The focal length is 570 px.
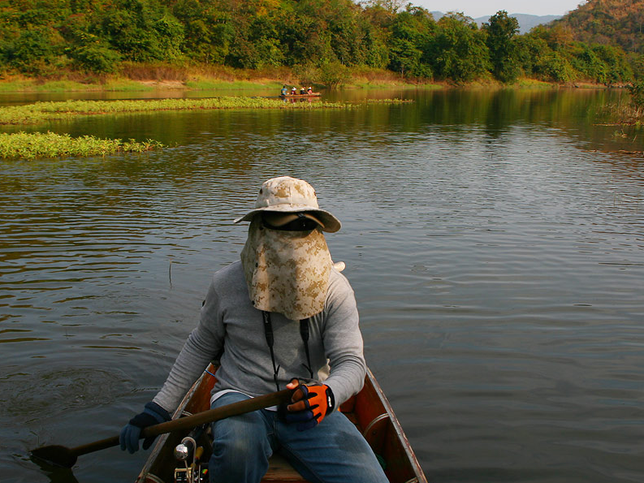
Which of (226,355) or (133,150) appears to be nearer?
(226,355)

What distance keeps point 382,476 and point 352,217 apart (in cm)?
876

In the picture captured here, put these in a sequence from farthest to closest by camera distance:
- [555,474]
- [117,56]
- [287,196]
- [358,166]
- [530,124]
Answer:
[117,56]
[530,124]
[358,166]
[555,474]
[287,196]

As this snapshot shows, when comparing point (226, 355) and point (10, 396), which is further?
point (10, 396)

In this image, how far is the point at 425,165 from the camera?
57.6 feet

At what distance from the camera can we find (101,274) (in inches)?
304

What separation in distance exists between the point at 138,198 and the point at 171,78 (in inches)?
1849

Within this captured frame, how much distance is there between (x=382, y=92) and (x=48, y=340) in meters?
57.6

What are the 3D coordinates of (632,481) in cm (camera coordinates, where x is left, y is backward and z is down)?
(-216, -409, 168)

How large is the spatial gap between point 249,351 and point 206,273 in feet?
17.2

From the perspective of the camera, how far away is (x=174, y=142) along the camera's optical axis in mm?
20170

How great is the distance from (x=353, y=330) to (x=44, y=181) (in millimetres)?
12576

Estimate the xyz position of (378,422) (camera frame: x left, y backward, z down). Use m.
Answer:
(-0.35, -3.56, 1.13)

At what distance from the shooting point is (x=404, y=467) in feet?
10.5

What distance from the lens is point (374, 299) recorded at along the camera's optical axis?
7.19 meters

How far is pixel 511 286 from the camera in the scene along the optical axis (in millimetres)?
7632

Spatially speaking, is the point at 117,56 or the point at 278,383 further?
the point at 117,56

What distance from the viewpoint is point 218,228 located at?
10.1 metres

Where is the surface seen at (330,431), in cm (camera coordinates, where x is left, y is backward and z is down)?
(-4, -271, 90)

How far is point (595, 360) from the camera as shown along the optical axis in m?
5.76

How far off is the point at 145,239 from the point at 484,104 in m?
41.9

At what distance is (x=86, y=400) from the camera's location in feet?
15.8

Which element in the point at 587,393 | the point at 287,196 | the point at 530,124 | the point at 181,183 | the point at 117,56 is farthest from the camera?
the point at 117,56
